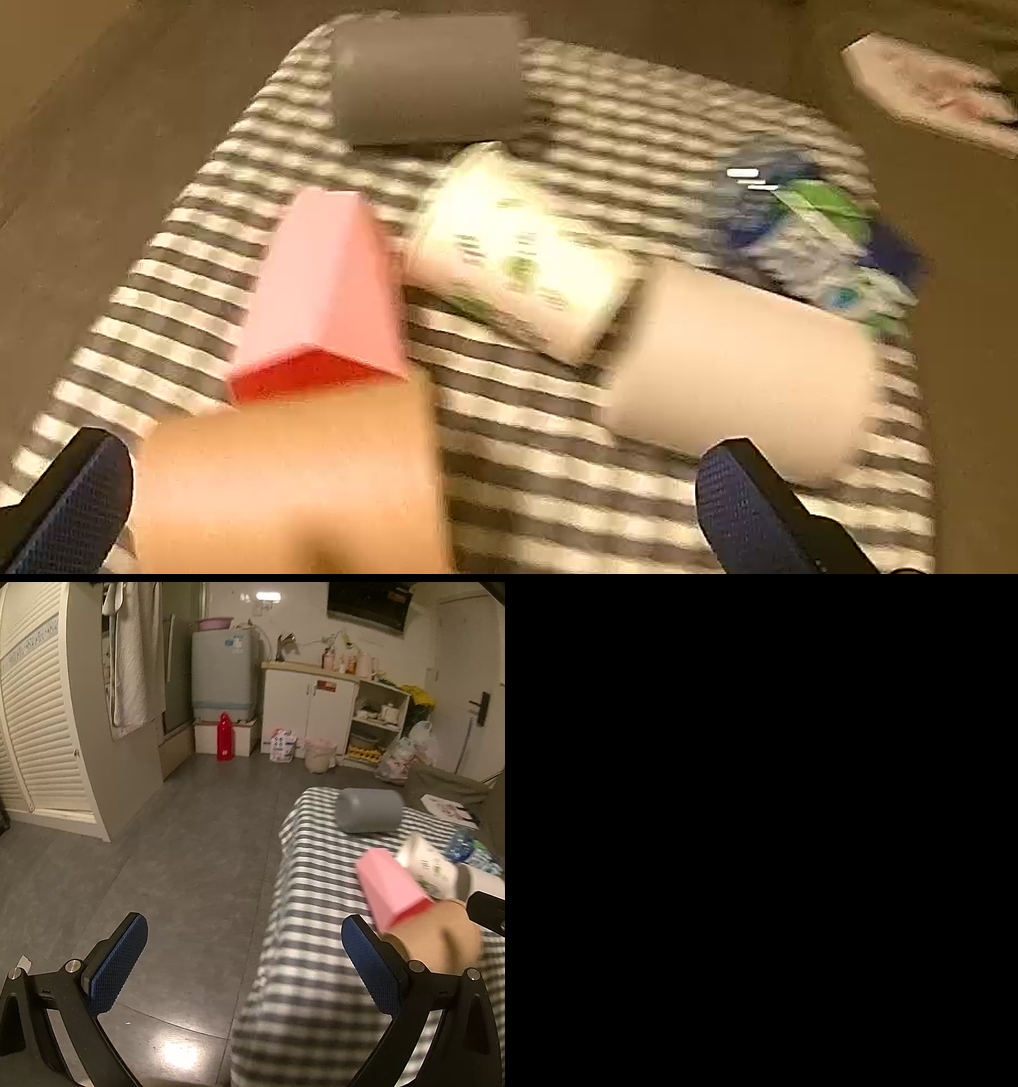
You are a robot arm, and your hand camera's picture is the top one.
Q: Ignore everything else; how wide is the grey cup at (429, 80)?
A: The width of the grey cup at (429, 80) is 0.066 meters.
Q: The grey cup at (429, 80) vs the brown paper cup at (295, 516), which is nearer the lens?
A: Of the brown paper cup at (295, 516) and the grey cup at (429, 80), the one nearer the lens is the brown paper cup.
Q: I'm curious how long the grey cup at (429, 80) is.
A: The actual length of the grey cup at (429, 80) is close to 0.096 meters.
